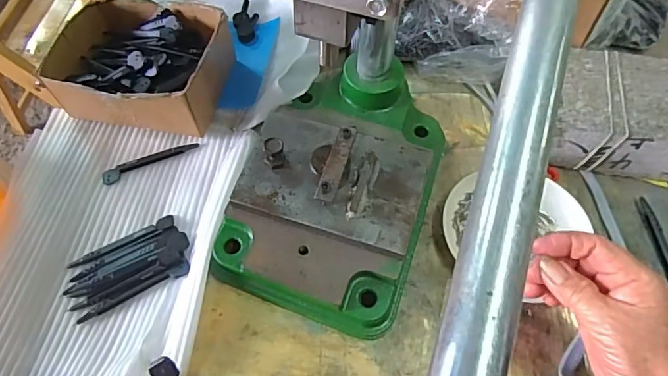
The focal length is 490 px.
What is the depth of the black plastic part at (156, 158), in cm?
49.3
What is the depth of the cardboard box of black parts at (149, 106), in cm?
51.8
